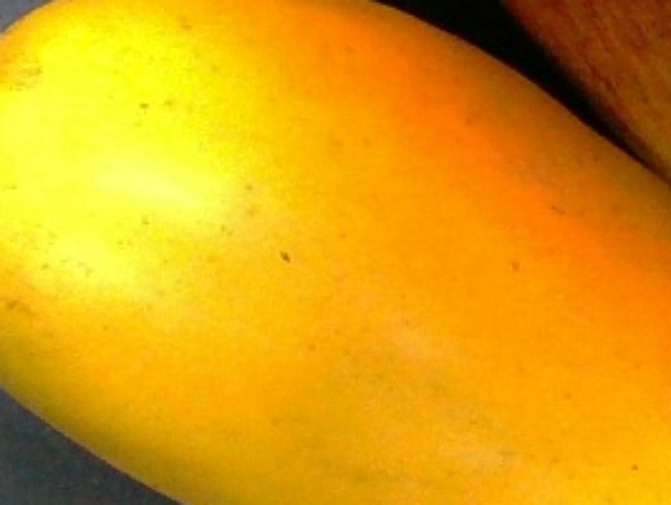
[request] For this image, determine the depth of the spot at pixel (316, 458). In cm, please. Round it.
[reply] 10
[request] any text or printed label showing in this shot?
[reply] No, none visible.
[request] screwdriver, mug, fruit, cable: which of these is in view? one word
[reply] Fruit
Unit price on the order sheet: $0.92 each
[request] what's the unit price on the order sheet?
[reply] The unit price is $0.92 each.
[request] How far into the scene is the mango at (341, 301), counting from the camera in cm? Round it.
[reply] 9
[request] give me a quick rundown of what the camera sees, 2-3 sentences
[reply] A large yellow-orange fruit with small dark specks fills most of the frame, with a bright highlight on its left side. Part of a reddish-brown streaked object shows in the top right corner. A bit of dark grey surface is visible at the bottom left.
